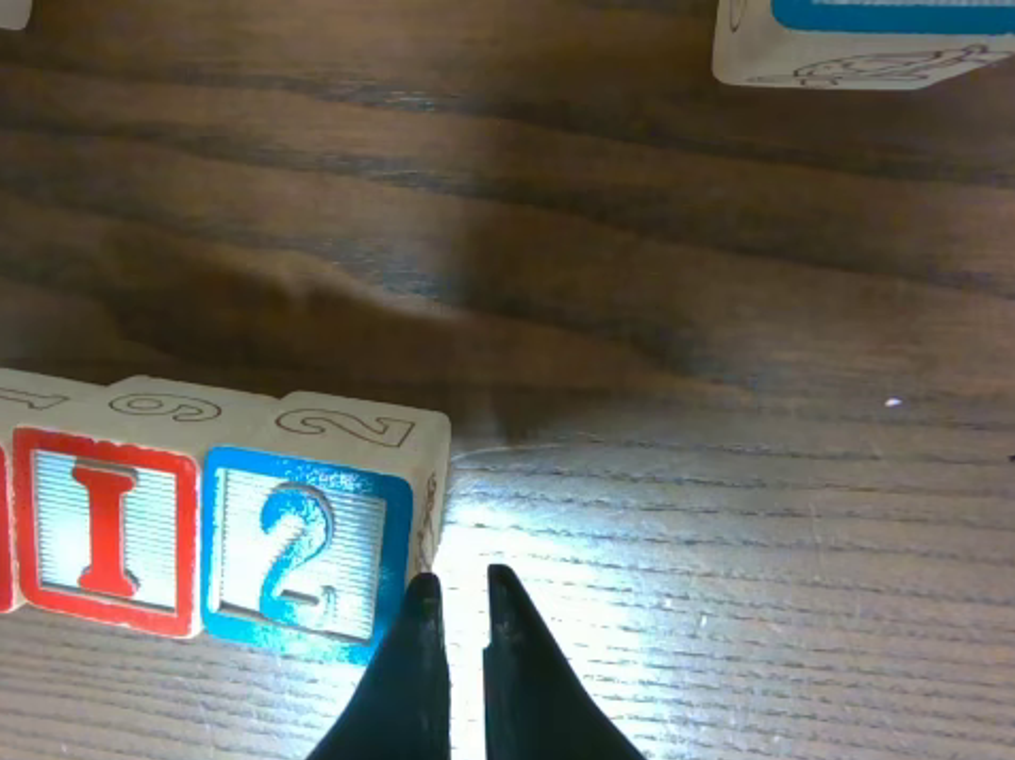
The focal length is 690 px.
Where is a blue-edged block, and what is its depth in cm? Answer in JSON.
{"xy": [354, 567], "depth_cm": 9.3}
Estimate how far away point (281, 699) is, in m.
0.137
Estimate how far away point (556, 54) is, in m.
0.102
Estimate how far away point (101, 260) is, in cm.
12.1
